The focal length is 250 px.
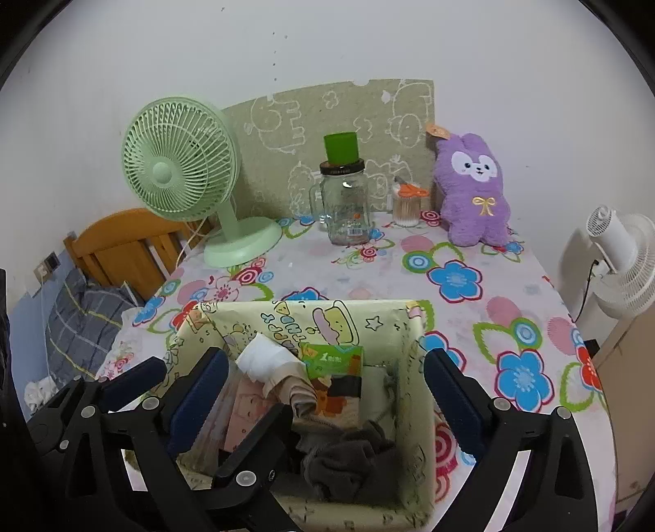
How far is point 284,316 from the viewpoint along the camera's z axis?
19.8 cm

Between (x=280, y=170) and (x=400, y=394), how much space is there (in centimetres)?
48.7

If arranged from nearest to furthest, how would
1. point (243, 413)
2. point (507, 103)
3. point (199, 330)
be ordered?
point (243, 413) → point (199, 330) → point (507, 103)

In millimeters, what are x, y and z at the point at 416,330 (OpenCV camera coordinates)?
(60, 33, 157)

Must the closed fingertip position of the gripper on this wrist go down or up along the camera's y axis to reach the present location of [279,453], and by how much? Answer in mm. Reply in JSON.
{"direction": "down", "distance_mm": 30}

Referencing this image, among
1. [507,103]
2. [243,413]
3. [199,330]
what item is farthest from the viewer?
[507,103]

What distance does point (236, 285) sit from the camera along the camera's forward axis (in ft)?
1.277

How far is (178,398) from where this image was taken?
0.069m

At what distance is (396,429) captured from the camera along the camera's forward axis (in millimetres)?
157

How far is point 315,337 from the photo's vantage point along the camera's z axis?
8.11 inches

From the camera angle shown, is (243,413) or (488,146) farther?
(488,146)

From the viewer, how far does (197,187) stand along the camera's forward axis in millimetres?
311

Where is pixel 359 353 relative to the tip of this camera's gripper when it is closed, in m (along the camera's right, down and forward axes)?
(0.025, 0.021, 0.062)

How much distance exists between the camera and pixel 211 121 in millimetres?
262

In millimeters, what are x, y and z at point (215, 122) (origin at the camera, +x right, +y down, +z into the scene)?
(-148, -210, 265)

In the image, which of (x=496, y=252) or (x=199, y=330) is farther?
(x=496, y=252)

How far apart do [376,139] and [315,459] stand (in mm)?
501

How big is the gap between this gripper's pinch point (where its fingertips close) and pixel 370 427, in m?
0.059

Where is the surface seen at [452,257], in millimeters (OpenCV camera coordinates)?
(200, -36, 361)

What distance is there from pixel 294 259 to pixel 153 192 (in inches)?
10.49

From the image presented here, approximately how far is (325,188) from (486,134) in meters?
0.358

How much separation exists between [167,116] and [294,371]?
357mm

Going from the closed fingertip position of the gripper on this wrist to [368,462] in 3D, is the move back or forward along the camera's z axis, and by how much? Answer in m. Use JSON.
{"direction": "back", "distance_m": 0.022}

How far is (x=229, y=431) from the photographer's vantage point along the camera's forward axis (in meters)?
0.159

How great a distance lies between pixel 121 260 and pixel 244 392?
0.889 metres

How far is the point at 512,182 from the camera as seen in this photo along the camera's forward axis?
16.34 inches
